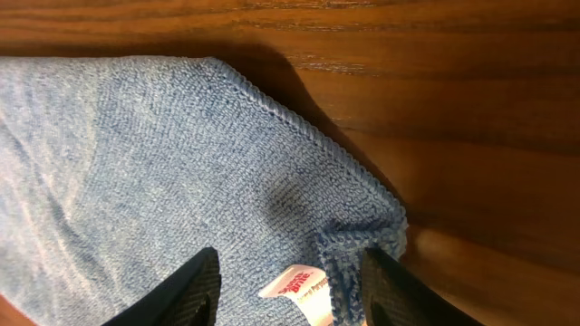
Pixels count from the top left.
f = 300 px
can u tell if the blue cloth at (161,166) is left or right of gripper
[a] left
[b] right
[a] left
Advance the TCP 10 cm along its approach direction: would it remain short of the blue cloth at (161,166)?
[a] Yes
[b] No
[b] No
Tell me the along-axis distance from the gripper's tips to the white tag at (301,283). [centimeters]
0.5 cm
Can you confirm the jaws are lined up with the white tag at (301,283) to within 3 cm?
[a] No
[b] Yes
[b] Yes
